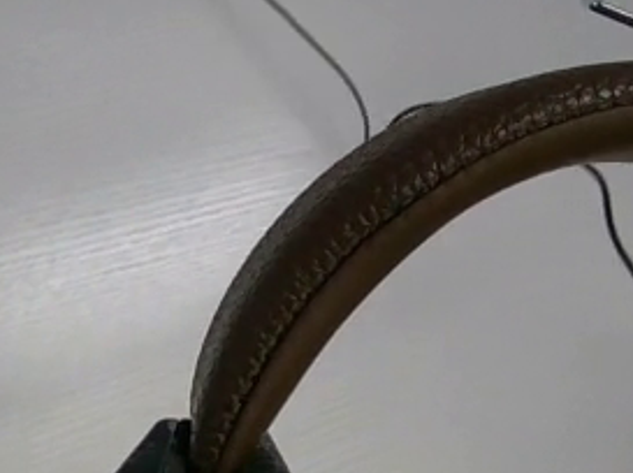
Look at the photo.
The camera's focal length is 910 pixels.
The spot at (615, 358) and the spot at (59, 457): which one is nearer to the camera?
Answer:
The spot at (59, 457).
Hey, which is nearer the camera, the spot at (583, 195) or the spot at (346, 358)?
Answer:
The spot at (346, 358).
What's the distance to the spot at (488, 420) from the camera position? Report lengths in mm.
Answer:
539 millimetres.
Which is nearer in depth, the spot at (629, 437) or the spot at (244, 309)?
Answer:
The spot at (244, 309).
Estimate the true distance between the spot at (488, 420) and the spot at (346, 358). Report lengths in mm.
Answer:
97 millimetres.
